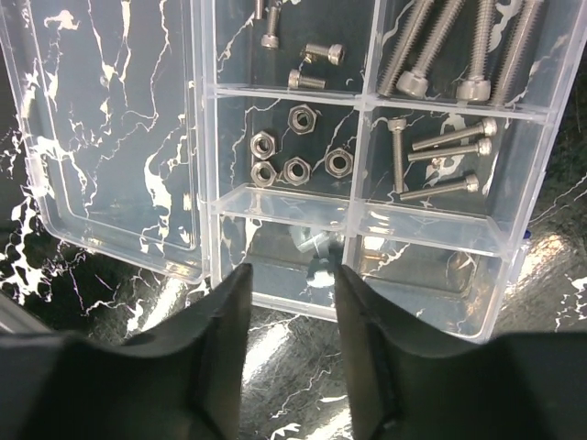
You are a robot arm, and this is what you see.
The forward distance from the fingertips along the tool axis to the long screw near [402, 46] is 71 millimetres.
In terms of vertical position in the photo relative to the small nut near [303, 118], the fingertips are further down.
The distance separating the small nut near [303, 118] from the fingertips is 77 millimetres.
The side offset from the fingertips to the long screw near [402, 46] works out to 46 millimetres to the right.
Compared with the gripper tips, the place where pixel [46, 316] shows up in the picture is lower.
